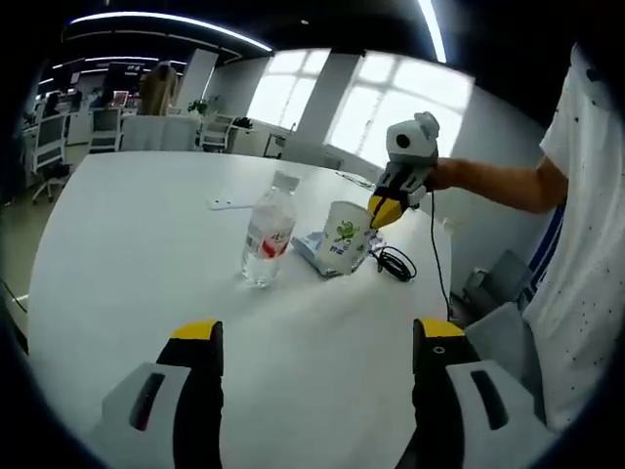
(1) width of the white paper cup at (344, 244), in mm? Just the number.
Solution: 61
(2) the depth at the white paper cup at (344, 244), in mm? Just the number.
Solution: 250
